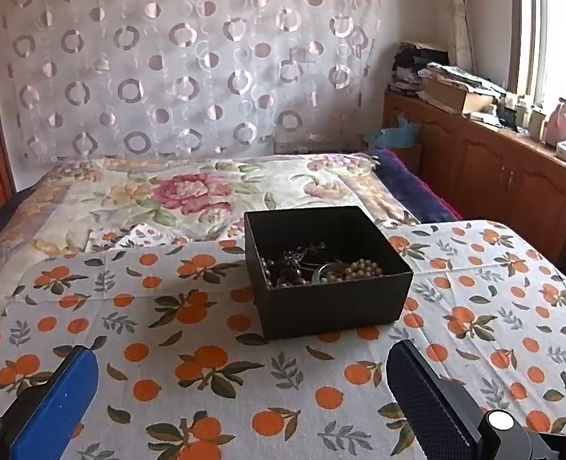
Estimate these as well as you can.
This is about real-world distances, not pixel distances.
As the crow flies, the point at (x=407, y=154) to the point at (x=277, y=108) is 0.83 m.
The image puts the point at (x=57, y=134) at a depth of 1.80 m.
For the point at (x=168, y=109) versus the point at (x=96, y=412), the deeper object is the point at (x=168, y=109).
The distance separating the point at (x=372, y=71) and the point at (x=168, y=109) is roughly 1.31 m.
